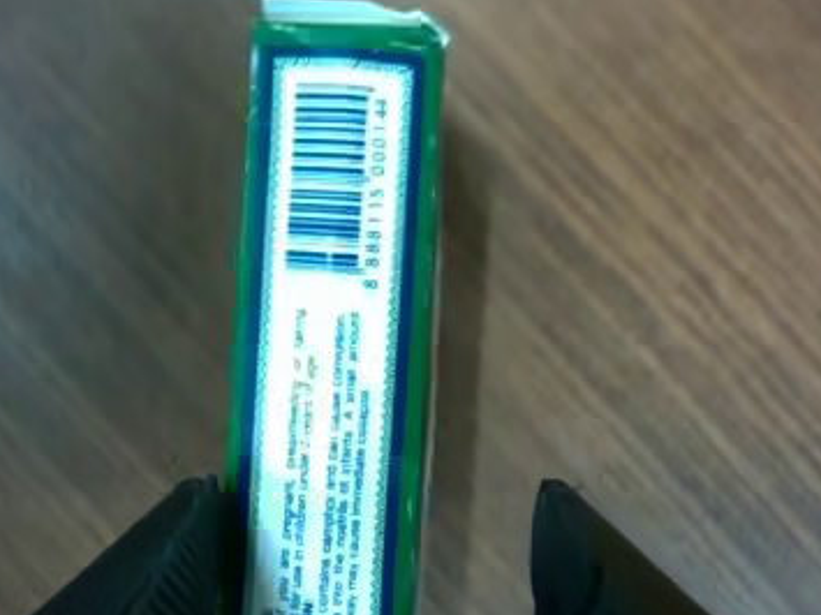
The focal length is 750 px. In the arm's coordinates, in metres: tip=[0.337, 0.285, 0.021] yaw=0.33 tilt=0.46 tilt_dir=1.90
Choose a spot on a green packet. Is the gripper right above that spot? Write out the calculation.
Green packet: pixel (341, 241)
Where the gripper would land: (375, 515)
Gap right in the image ≈ -0.004 m
Gap up in the image ≈ 0.035 m
Image right, in the arm's axes = (cos(yaw), sin(yaw)) = (cos(0.33), sin(0.33)) = (0.946, 0.324)
Image up, in the arm's axes = (-sin(yaw), cos(yaw)) = (-0.324, 0.946)
Move = gap right × image right + gap up × image up = -0.004 × (0.946, 0.324) + 0.035 × (-0.324, 0.946) = (-0.015, 0.032) m
New position = tip + move = (0.337, 0.285) + (-0.015, 0.032) = (0.322, 0.317) m
Length of the move = √((-0.015)² + 0.032²) = 0.035 m
Lined up (within 0.02 m)? 0.035 ≥ 0.02, so no
